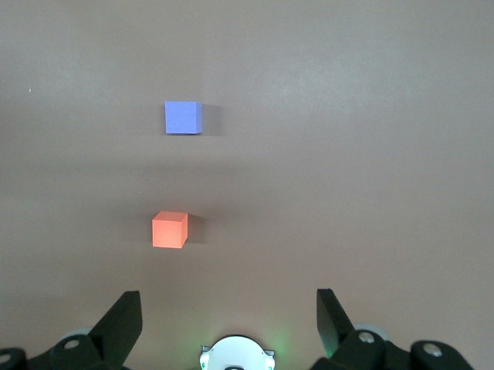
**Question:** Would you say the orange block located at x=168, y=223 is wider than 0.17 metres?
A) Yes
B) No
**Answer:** B

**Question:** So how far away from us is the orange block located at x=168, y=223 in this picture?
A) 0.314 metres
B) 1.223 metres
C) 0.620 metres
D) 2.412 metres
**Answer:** C

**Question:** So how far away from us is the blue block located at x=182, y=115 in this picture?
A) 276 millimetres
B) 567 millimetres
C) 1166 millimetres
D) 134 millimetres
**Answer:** B

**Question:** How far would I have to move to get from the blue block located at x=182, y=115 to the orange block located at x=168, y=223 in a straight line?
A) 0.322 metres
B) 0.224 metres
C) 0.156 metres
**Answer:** B

